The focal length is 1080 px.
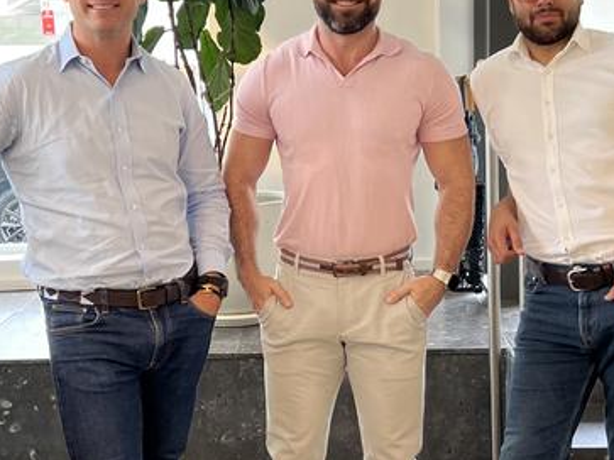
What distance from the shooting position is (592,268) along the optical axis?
7.22ft

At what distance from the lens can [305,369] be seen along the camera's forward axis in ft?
7.68

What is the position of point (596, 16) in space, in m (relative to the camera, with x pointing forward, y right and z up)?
(4.08, 1.10, 0.82)

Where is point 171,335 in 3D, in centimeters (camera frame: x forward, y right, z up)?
(212, -26, -20)

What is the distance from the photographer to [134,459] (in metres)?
2.11

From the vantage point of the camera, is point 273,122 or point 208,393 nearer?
point 273,122

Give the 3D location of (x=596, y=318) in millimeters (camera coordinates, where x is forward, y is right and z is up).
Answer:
(2198, 585, -179)

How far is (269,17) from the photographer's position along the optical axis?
4.33m

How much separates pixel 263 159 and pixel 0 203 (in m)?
2.70

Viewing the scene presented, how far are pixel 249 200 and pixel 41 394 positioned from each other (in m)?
1.26

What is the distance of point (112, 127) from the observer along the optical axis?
6.76ft

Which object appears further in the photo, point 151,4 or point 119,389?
point 151,4

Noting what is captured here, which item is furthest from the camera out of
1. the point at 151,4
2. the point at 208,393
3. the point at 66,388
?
the point at 151,4

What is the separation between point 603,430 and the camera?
3284 mm

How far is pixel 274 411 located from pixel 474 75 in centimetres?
85

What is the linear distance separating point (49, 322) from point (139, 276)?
0.20 m

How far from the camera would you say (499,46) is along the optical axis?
3875 mm

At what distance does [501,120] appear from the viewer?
2.29 metres

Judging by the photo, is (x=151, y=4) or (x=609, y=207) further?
(x=151, y=4)

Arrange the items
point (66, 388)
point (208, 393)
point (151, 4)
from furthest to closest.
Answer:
point (151, 4) > point (208, 393) > point (66, 388)

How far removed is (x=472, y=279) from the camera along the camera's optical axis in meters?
4.21

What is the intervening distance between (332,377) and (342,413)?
0.96 m

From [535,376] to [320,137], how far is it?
67 centimetres
